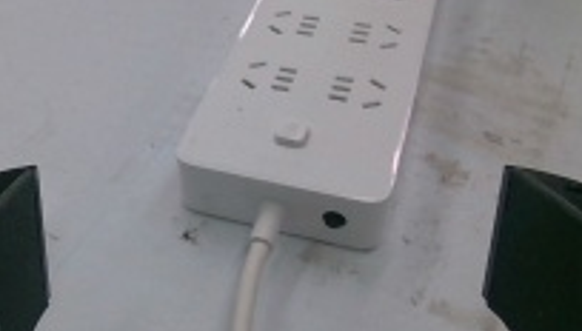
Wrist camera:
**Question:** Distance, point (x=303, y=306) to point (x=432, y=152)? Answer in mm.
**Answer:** 100 mm

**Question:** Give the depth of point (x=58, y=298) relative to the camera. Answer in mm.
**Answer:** 231 mm

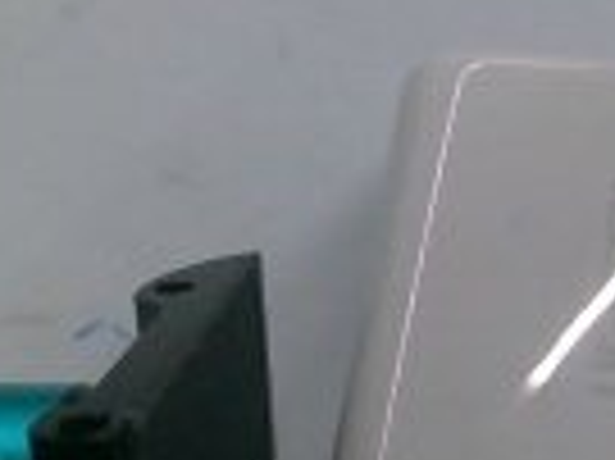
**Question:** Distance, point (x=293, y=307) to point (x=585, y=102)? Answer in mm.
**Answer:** 43 mm

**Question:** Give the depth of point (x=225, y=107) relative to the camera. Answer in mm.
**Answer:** 133 mm

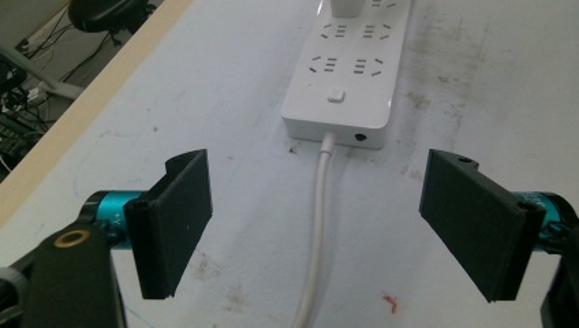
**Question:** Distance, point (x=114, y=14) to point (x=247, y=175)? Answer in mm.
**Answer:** 1070 mm

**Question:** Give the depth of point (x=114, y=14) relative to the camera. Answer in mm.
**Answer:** 1002 mm

